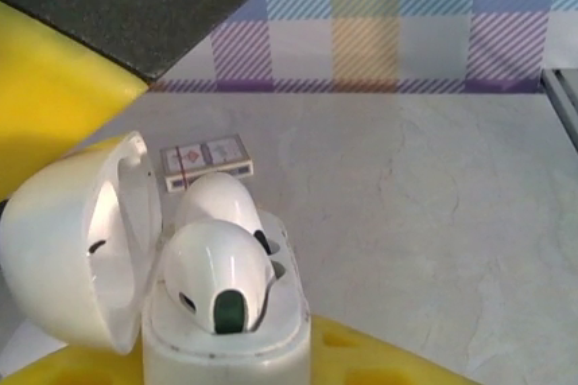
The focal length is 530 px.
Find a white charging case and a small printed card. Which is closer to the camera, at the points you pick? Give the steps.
White charging case: at (227, 377), depth: about 5.3 cm
Small printed card: at (208, 158), depth: about 54.3 cm
Depths: 5.3 < 54.3
Closer: white charging case
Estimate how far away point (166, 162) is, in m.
0.548
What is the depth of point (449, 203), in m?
0.461
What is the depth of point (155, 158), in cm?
59.2
